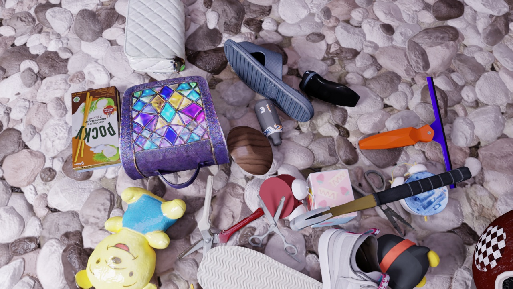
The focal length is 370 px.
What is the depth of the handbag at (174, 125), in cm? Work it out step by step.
Edge pixels: (175, 78), (175, 188)
Actual size across the line of sight ≈ 23.2 cm
Apparent size = 188 - 78 = 110 px
Distance = focal length * actual size / apparent size = 370 * 23.2 / 110 = 78.0 cm
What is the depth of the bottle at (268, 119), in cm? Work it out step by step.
Edge pixels: (261, 99), (278, 145)
Actual size across the line of sight ≈ 11.0 cm
Apparent size = sqrt((278 - 261)^2 + (145 - 99)^2) = 49 px
Distance = focal length * actual size / apparent size = 370 * 11.0 / 49 = 83.1 cm
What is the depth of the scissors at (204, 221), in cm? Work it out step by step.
Edge pixels: (211, 176), (179, 259)
Actual size across the line of sight ≈ 18.2 cm
Apparent size = sqrt((211 - 179)^2 + (259 - 176)^2) = 89 px
Distance = focal length * actual size / apparent size = 370 * 18.2 / 89 = 75.7 cm
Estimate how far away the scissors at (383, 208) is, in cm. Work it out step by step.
Edge pixels: (365, 180), (414, 228)
Actual size across the line of sight ≈ 14.2 cm
Apparent size = sqrt((414 - 365)^2 + (228 - 180)^2) = 69 px
Distance = focal length * actual size / apparent size = 370 * 14.2 / 69 = 76.1 cm
